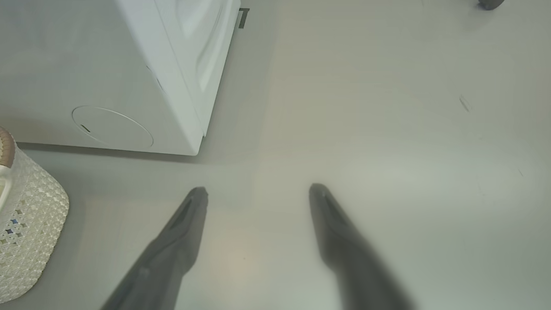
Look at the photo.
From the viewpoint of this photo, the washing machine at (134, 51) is 0.226 m away.
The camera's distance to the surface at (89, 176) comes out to 0.411 m.
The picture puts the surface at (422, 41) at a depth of 0.580 m.
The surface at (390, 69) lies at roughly 0.536 m from the camera.
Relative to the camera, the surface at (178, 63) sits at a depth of 0.300 m.
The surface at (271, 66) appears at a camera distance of 0.542 m.
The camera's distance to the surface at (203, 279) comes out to 0.339 m.
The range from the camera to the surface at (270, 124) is 0.467 m.
